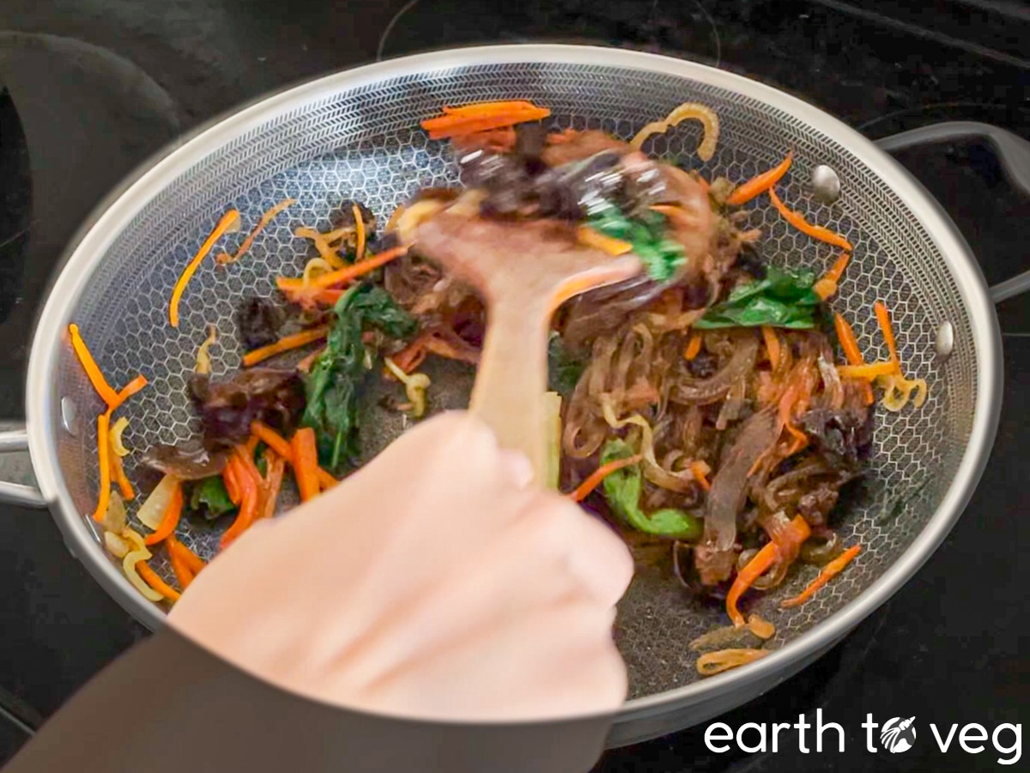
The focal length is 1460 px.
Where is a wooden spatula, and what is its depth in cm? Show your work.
Pixel: (517, 309)
Edge pixels: (511, 222), (537, 484)
Apparent span = √((537 - 511)² + (484 - 222)²) = 263 px
True span ≈ 8.5 cm
Distance = focal length · true span / apparent span = 1460 · 8.5 / 263 = 47.2 cm
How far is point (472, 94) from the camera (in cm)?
54.9
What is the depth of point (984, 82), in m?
0.572
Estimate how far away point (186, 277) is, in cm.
53.6
